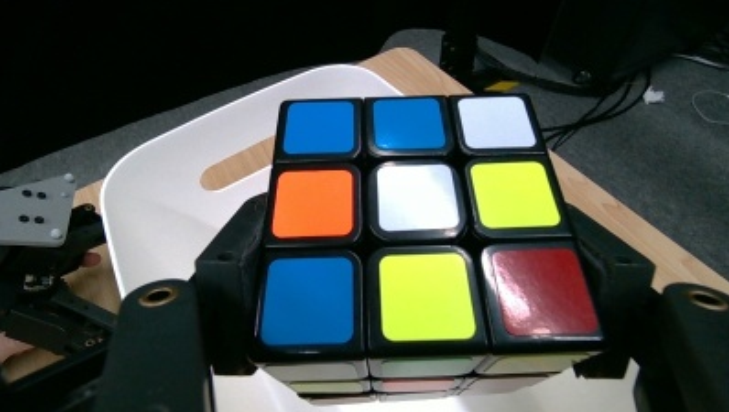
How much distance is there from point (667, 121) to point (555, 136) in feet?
1.21

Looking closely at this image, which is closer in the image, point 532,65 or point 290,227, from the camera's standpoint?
point 290,227

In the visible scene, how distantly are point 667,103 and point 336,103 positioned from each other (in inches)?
63.10

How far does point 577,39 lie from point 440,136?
139.8 cm

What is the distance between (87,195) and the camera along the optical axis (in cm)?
41.5

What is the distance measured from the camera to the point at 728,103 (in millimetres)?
1274

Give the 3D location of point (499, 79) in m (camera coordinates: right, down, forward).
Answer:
(0.482, -0.453, 1.411)

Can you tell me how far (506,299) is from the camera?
6.9 centimetres

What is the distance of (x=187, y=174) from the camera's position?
0.882 ft

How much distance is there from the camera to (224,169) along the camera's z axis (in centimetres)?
44.3

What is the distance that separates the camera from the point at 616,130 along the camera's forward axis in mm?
1240

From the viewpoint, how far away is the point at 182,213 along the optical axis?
0.28m

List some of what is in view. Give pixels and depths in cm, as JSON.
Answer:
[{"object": "cube", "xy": [416, 226], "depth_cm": 7.7}, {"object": "tub", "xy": [169, 198], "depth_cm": 27.1}]

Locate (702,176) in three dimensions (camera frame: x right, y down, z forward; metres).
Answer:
(0.972, -0.085, 1.114)

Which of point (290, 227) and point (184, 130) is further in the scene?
point (184, 130)

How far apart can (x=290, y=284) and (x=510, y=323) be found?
1.52 inches

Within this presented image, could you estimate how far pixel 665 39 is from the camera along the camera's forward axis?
4.054 ft

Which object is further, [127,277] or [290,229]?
[127,277]
